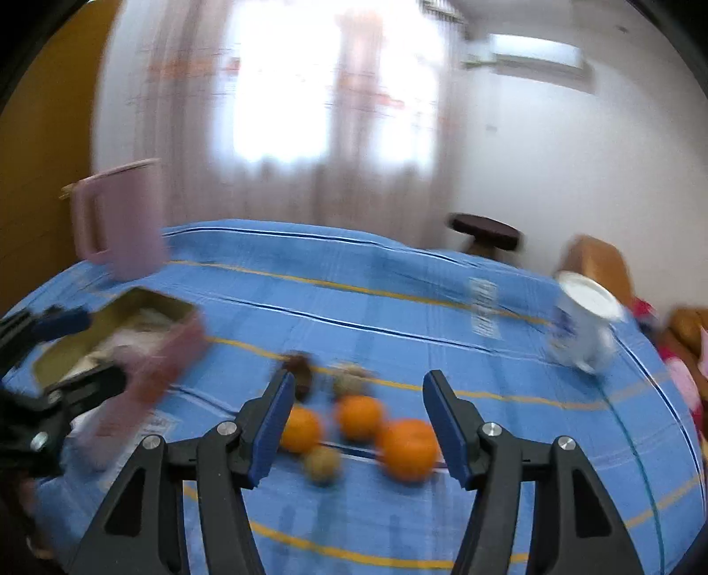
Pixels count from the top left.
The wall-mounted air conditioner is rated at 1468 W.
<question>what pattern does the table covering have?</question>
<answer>It has stripes in yellow, white and dark tones running across blue fabric.</answer>
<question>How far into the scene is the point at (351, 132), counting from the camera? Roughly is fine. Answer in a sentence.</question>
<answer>The camera is separated from the point at (351, 132) by 126 cm.</answer>
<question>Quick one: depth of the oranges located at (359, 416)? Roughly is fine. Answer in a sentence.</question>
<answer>The oranges located at (359, 416) lies at roughly 18 cm from the camera.</answer>
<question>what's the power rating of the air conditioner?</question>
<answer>1468 W</answer>
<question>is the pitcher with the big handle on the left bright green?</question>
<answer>No, it's pale pink.</answer>
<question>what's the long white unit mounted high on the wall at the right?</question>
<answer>An air conditioner</answer>
